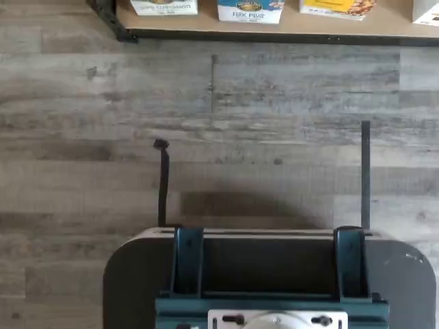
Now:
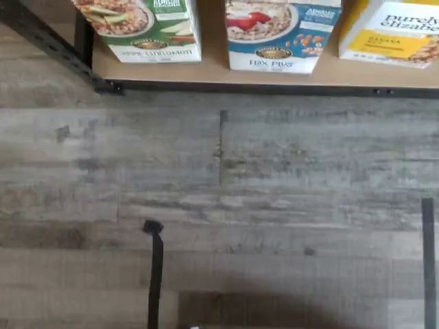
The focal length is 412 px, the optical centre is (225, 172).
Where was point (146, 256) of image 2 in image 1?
[156, 165]
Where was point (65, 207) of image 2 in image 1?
[95, 129]
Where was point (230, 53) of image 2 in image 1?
[219, 6]
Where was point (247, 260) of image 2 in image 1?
[231, 168]
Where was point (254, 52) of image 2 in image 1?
[236, 5]
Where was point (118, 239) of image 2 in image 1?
[135, 153]
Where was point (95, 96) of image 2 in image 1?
[116, 44]
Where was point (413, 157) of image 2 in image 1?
[356, 91]
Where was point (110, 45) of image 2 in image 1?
[131, 1]
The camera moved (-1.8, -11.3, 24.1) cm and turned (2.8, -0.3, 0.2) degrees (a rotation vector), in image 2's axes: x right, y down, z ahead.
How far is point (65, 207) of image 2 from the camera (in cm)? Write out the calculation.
In image 1: (95, 129)
Lens distortion: small
With the camera's turn undone = (95, 129) rotated by (-2.8, 0.3, -0.2) degrees = (98, 150)
Parallax in y = 150 - 207 = -57 px
Pixels from centre = 150 - 172 = -22 px
Depth = (focal length * move down - pixels from centre * move ahead) / parallax = (412 * (-11.3) - (-22) * 24.1) / (-57) = (-4655.6 - (-530.2)) / (-57) = -4125.4 / (-57) = 72.4 cm
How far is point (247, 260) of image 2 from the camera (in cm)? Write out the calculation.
In image 1: (231, 168)
Lens distortion: small
With the camera's turn undone = (231, 168) rotated by (-2.8, 0.3, -0.2) degrees = (233, 188)
Parallax in y = 188 - 260 = -72 px
Pixels from centre = 188 - 172 = 16 px
Depth = (focal length * move down - pixels from centre * move ahead) / parallax = (412 * (-11.3) - 16 * 24.1) / (-72) = (-4655.6 - 385.6) / (-72) = -5041.2 / (-72) = 70.0 cm
